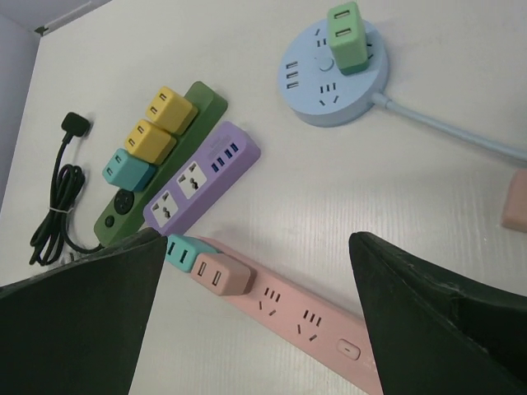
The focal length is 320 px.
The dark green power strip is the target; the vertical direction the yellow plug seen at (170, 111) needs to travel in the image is down.
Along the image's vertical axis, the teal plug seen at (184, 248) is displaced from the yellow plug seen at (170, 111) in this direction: down.
